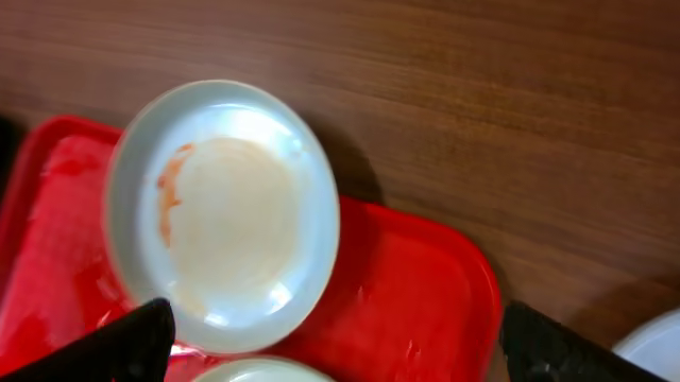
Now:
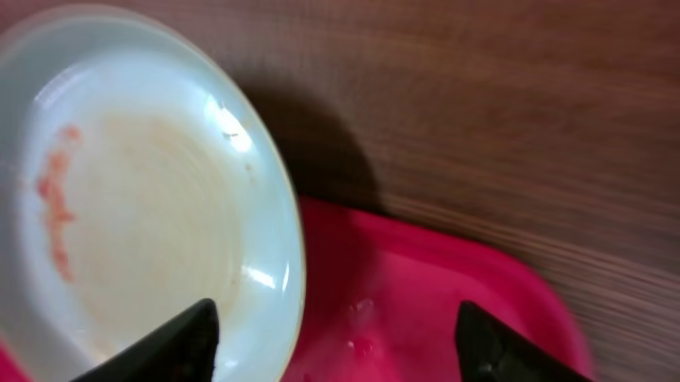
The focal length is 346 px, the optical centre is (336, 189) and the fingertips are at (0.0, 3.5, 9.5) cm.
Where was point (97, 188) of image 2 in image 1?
[199, 184]
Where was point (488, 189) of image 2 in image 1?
[447, 195]
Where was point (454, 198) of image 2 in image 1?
[427, 199]
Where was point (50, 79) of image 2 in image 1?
[181, 115]
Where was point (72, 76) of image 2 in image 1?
[196, 115]
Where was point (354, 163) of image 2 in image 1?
[367, 176]
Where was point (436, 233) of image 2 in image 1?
[416, 218]
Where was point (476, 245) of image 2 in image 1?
[438, 226]
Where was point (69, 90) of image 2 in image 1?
[192, 123]
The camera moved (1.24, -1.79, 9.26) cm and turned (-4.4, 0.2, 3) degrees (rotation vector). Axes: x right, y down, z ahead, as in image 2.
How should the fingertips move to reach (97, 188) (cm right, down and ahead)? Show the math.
Same point in image 1: (199, 184)
Lens distortion: small
Without the rotation = (199, 184) rotated by (4.4, -0.2, -3) degrees = (196, 165)
Parallax in x = 196 - 97 = 99 px
Pixels from centre = 196 - 336 = -140 px
Depth = (focal length × move right - pixels from centre × move ahead) / parallax = (346 × 1.24 - (-140) × 9.26) / 99 = (429.04 - (-1296.4)) / 99 = 1725.44 / 99 = 17.4 cm
Right of the camera ≈ -12.2 cm
Down from the camera ≈ -0.1 cm
Offset = (right, down, depth) - fingertips = (-12.2, -0.1, 17.4) - (0.0, 3.5, 9.5) = (-12.2, -3.6, 7.9) cm
Would the fingertips close on that exact spot? no
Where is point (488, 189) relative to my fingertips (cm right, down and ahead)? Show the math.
Same point in image 1: (447, 195)
Lens distortion: small
Without the rotation = (447, 195) rotated by (4.4, -0.2, -3) degrees = (445, 163)
Parallax in x = 445 - 488 = -43 px
Pixels from centre = 445 - 336 = 109 px
Depth = (focal length × move right - pixels from centre × move ahead) / parallax = (346 × 1.24 - 109 × 9.26) / (-43) = (429.04 - 1009.34) / (-43) = -580.3 / (-43) = 13.5 cm
Right of the camera = (x - centre x) × depth / focal length = (488 - 336) × 13.5 / 346 = 5.9 cm
Down from the camera = (y - centre y) × depth / focal length = (189 - 189) × 13.5 / 346 = 0.0 cm
Offset = (right, down, depth) - fingertips = (5.9, 0.0, 13.5) - (0.0, 3.5, 9.5) = (5.9, -3.5, 4.0) cm
Would the fingertips close on that exact spot? no
